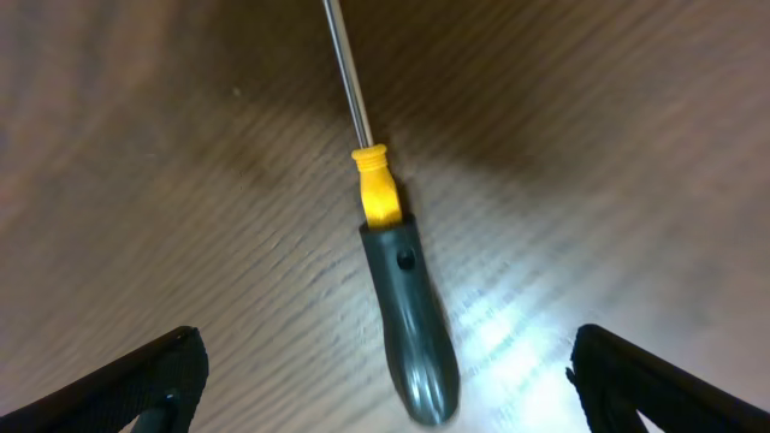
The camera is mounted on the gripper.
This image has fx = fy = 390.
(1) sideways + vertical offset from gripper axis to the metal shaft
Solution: 1.4 cm to the left and 7.3 cm up.
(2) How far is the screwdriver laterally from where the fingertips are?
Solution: It's 1.2 cm to the right.
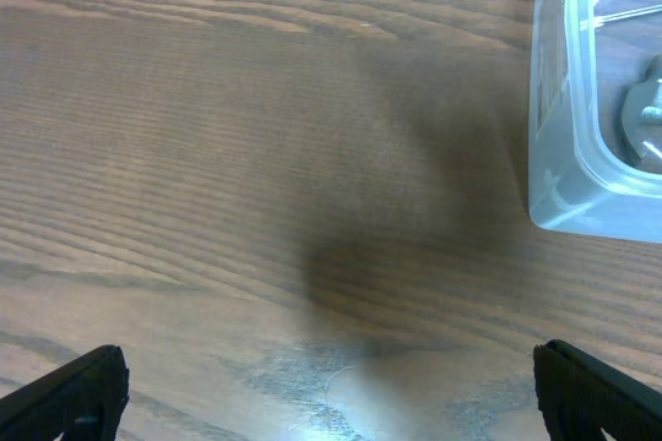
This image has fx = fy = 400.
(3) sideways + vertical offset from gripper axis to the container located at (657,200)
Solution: 10.3 cm to the right and 2.2 cm up.
